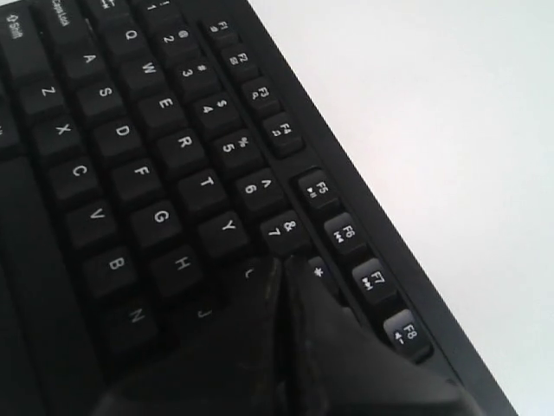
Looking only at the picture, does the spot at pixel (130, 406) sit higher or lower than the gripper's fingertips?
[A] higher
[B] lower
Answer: [B] lower
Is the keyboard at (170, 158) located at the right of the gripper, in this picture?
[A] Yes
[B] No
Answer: [B] No
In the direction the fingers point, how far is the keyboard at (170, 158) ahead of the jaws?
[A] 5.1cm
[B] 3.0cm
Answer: [A] 5.1cm
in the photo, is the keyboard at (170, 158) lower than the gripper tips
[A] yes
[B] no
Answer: [B] no
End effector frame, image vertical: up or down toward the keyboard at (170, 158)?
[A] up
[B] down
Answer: [A] up
